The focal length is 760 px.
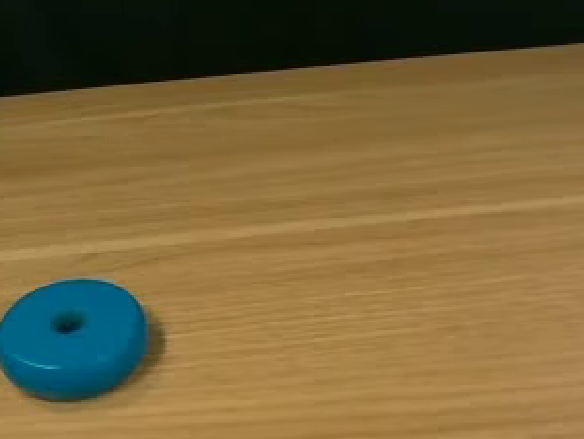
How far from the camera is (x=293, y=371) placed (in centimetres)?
32.5

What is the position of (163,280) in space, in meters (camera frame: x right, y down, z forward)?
(-0.066, 0.031, 0.382)

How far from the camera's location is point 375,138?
51.7 centimetres

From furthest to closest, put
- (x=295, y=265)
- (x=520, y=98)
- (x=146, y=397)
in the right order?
(x=520, y=98), (x=295, y=265), (x=146, y=397)

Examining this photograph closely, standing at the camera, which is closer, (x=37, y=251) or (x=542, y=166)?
(x=37, y=251)

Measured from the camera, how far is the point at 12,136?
1.724 ft

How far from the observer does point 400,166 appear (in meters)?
0.485

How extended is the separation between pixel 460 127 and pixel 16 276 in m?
0.308

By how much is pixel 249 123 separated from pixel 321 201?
4.60 inches

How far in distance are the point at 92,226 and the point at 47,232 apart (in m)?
0.026

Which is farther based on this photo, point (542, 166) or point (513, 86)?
point (513, 86)

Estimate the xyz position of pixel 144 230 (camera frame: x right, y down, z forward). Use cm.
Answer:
(-8.4, 0.6, 42.2)

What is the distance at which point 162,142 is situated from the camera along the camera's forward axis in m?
0.516

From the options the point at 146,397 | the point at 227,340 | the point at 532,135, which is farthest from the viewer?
the point at 532,135

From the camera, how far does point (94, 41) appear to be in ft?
2.235

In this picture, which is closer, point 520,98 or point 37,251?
point 37,251

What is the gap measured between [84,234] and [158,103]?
0.181 meters

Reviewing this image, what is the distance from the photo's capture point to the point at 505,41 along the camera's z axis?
0.725 meters

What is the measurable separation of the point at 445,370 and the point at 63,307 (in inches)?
6.67

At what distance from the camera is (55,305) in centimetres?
33.1

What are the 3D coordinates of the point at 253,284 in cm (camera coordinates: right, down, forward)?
(-2.0, 3.3, 37.9)

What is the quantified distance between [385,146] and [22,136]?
25.1 cm

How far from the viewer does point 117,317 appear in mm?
324
